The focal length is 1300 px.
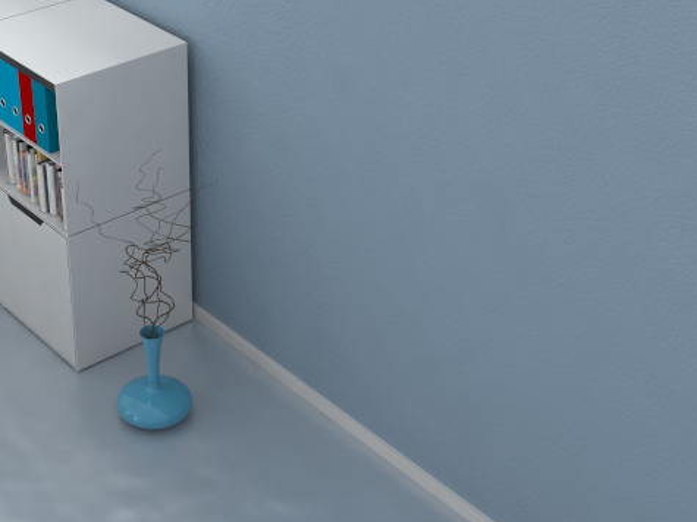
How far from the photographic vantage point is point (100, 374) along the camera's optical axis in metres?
4.64

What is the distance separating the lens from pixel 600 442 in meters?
3.61

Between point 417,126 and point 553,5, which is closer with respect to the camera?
point 553,5

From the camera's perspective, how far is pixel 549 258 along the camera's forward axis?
3.51 metres

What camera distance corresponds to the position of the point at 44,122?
13.8 ft

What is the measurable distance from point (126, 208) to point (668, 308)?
197 centimetres

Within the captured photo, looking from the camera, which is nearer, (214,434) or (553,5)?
(553,5)

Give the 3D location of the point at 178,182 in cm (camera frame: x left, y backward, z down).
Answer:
(60, -459, -28)

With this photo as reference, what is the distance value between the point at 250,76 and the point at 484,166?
996 mm

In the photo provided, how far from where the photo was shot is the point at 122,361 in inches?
186

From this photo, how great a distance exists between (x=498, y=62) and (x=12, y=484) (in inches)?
81.0

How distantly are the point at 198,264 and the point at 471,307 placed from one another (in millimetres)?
1393

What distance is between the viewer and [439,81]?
357 cm

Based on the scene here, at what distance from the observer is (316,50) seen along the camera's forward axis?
12.8 feet

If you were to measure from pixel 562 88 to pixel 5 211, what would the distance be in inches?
88.8

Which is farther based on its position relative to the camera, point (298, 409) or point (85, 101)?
point (298, 409)

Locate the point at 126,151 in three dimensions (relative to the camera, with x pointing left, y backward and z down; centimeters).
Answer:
(75, -436, -37)

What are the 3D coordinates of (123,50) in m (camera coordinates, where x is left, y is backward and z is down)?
(0.74, -4.26, -0.70)

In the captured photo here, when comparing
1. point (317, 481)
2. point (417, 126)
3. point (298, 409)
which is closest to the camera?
point (417, 126)

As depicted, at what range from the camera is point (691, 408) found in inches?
131

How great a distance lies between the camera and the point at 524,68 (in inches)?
131

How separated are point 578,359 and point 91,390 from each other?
72.1 inches

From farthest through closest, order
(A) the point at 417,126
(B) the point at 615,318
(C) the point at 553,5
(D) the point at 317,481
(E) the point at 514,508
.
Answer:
1. (D) the point at 317,481
2. (E) the point at 514,508
3. (A) the point at 417,126
4. (B) the point at 615,318
5. (C) the point at 553,5
